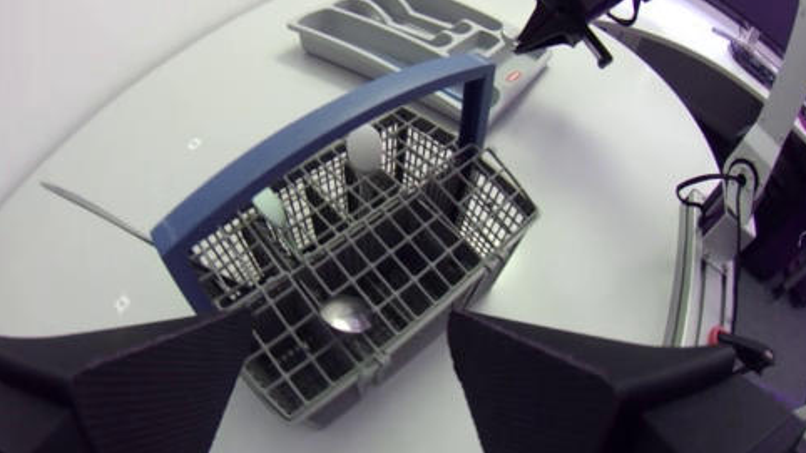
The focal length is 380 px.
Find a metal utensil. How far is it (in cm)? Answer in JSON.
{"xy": [343, 313], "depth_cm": 19.5}
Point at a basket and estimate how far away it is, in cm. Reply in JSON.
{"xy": [398, 238], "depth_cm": 24.4}
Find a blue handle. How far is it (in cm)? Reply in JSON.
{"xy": [392, 91], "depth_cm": 17.0}
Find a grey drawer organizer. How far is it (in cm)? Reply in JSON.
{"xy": [425, 20], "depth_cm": 61.0}
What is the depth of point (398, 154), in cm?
28.3
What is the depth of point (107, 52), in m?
0.52
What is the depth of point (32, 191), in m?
0.45
